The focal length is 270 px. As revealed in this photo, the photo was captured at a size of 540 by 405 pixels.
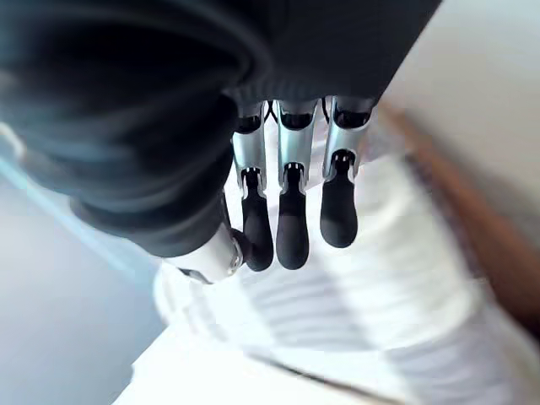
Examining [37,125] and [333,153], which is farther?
[333,153]

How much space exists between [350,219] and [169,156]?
0.102 m

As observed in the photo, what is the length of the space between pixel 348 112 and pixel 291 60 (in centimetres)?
6.8

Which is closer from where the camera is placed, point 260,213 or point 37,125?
point 37,125

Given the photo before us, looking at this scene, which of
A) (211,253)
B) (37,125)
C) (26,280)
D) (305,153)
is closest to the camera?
(37,125)

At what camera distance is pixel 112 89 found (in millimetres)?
50

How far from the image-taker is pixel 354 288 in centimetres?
36.6

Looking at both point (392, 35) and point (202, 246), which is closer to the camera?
point (392, 35)

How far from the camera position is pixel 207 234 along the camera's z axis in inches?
3.84

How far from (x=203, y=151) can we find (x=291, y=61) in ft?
0.105

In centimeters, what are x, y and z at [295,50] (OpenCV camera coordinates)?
(0.9, -4.0, 6.5)

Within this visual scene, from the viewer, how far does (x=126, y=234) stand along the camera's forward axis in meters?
0.081

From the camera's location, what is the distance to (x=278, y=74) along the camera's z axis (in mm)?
72

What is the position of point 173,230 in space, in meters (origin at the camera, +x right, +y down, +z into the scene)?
(-0.026, 0.005, 0.083)

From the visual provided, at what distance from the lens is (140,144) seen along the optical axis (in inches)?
2.35

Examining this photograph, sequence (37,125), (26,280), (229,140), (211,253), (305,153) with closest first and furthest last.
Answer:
(37,125) < (229,140) < (211,253) < (305,153) < (26,280)

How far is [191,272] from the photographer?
11.2 centimetres

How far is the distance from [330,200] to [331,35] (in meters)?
0.085

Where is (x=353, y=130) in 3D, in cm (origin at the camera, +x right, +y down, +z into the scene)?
(4.6, -4.1, 12.8)

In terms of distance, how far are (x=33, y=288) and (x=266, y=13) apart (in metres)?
1.392

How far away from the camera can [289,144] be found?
14.3 centimetres

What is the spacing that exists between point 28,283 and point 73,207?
1.342 meters

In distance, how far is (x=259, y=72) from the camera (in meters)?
0.069
